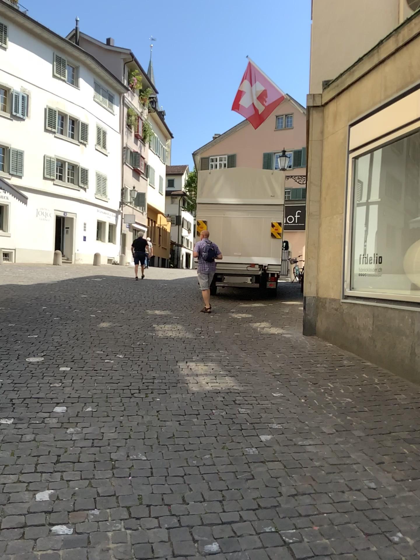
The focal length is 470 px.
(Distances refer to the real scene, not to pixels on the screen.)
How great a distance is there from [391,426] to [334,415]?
1.48ft

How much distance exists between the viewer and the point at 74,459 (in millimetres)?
2943

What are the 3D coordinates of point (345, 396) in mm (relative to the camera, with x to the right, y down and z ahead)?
(1276, 1113, 4406)

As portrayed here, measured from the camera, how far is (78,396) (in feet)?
13.4

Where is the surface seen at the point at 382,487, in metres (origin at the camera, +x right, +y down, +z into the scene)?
(1.04, 1.27, 2.81)

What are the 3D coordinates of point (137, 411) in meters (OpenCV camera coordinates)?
(-0.60, 1.09, 3.82)

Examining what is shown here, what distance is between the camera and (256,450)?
3.22 metres

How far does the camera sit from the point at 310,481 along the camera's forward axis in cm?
285

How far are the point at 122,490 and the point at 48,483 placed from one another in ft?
1.39

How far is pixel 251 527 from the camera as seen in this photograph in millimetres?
2344

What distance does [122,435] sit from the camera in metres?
3.34

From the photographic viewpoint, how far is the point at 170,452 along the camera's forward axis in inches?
123

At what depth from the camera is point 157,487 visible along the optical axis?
2.67 m

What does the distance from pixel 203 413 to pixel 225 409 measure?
222mm

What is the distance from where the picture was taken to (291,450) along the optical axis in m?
3.25
